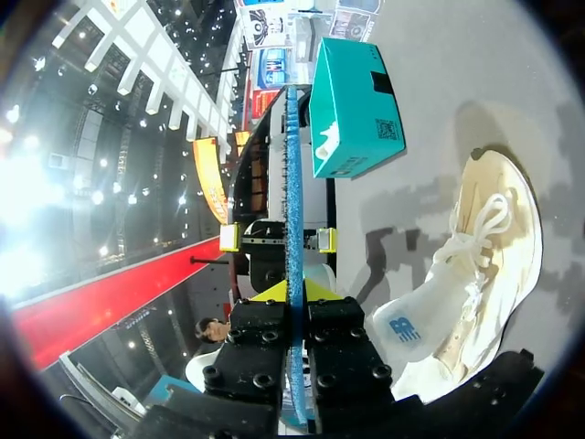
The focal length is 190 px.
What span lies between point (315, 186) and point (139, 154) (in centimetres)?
527.5

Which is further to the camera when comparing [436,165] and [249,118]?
[249,118]

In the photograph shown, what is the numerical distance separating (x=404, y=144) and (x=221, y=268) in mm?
6946

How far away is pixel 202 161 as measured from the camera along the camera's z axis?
5780 millimetres

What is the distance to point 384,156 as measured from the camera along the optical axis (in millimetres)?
383

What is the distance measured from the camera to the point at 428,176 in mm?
264

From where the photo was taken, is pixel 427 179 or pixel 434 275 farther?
pixel 427 179

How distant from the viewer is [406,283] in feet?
1.075

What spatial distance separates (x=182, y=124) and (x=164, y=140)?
3.047 feet

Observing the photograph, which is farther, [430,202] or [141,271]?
[141,271]

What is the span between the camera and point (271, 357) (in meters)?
0.054

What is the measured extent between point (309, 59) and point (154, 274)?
315.07 inches

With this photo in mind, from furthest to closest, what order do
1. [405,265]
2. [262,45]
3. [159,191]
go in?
[262,45]
[159,191]
[405,265]

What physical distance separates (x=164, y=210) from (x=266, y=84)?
5453mm

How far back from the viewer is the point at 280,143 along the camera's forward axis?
103.82 inches

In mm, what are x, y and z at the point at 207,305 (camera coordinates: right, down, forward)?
(-3159, 3365, 5811)

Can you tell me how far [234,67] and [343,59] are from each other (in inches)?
340.03

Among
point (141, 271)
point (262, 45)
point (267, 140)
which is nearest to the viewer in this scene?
point (267, 140)

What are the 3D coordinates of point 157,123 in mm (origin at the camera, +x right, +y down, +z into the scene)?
(-4451, -2805, 4568)

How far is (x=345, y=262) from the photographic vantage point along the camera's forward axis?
801mm

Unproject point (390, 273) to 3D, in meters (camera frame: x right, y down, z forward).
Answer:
(0.220, 0.146, 0.399)

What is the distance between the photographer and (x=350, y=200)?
719 mm

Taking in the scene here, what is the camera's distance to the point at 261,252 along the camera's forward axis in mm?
262
